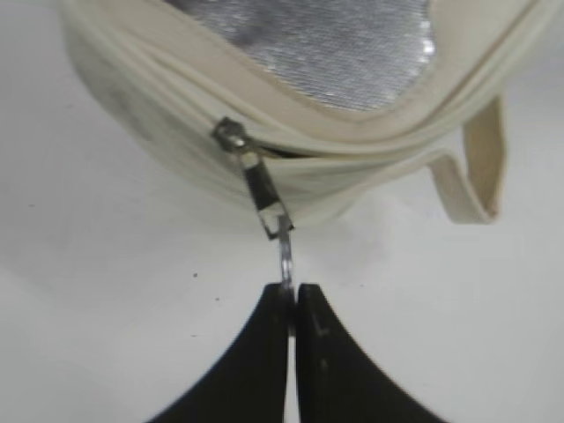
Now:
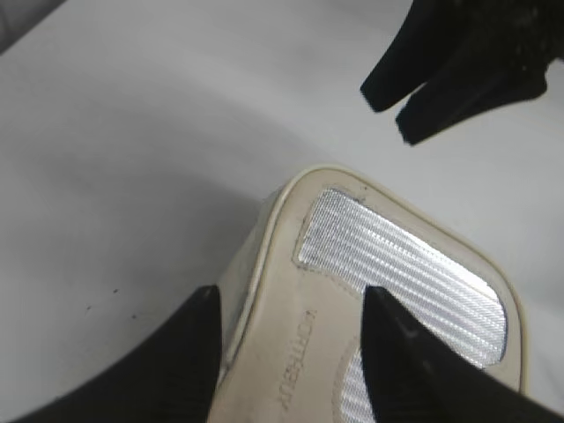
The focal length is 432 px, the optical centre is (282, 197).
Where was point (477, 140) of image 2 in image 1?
out of view
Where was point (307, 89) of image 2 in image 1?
out of view
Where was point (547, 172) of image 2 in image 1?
out of view
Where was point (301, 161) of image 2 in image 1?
out of view
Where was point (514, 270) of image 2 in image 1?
out of view
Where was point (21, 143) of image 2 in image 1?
out of view
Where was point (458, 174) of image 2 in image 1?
out of view
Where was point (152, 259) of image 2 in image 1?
out of view
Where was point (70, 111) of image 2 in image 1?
out of view
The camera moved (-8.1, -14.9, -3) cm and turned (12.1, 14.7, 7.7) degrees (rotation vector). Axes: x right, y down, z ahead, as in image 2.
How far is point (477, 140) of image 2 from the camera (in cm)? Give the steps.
Same point in image 1: out of view, so can't triangulate
Depth ≈ 47.4 cm
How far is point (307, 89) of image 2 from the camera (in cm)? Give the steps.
Same point in image 1: out of view, so can't triangulate
Depth ≈ 45.5 cm
